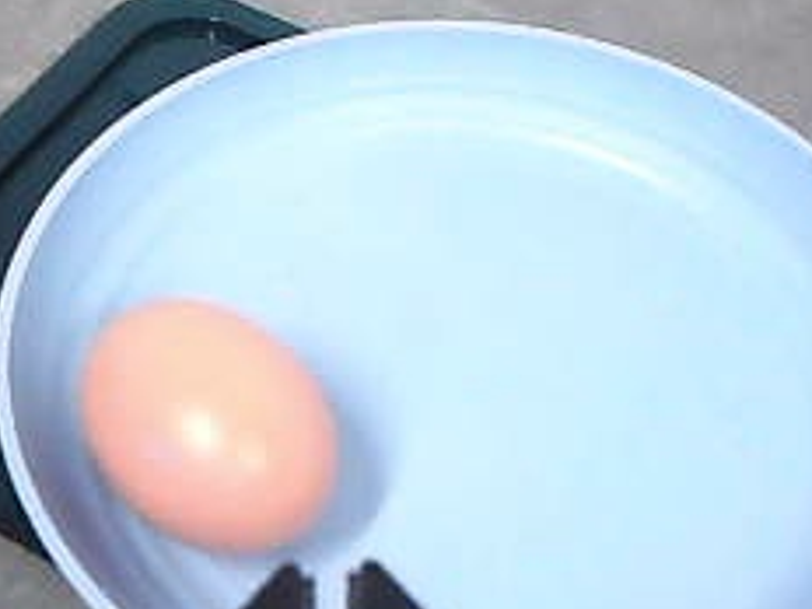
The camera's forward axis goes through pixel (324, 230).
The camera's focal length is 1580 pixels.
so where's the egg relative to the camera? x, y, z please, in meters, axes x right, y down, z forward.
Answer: -0.021, 0.038, 0.290
